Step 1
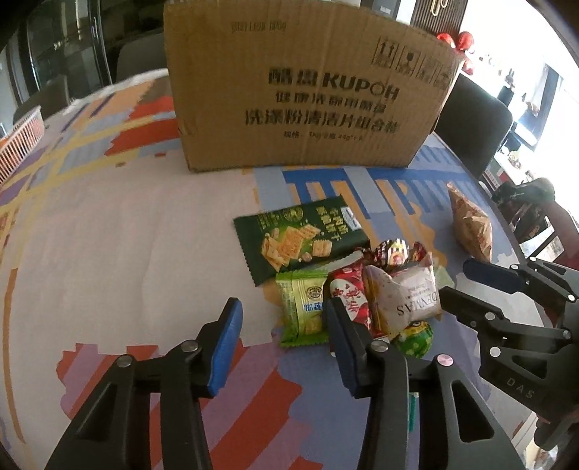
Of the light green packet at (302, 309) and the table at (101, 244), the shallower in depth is the light green packet.
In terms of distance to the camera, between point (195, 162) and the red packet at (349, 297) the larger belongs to point (195, 162).
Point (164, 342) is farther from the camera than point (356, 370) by 4.7 centimetres.
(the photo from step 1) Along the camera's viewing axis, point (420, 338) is 10.7 centimetres out.
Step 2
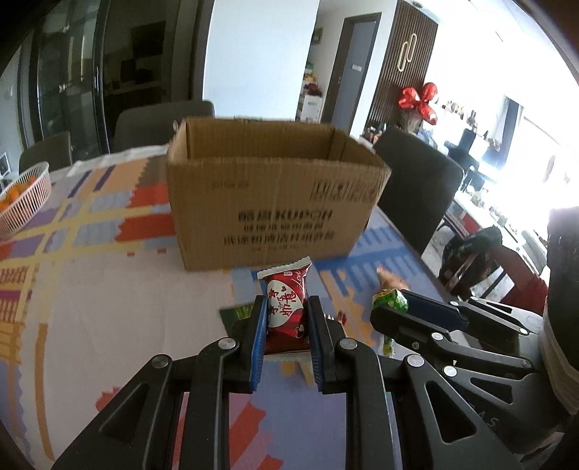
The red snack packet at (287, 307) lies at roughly 11.4 centimetres from the camera.
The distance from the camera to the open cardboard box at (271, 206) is 21.5 centimetres.
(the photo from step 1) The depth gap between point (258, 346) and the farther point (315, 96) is 2.4 centimetres.
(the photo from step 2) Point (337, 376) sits 6.7 centimetres from the camera.
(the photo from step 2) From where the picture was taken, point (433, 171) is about 59.1 centimetres away.
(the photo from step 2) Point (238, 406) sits 16.5 centimetres from the camera.
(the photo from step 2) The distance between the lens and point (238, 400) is 17.0 centimetres.
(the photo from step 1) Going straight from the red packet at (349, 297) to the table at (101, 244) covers 19.0 centimetres.
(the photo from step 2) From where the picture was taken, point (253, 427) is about 15.3 centimetres away.
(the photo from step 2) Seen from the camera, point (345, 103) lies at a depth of 284.1 centimetres.
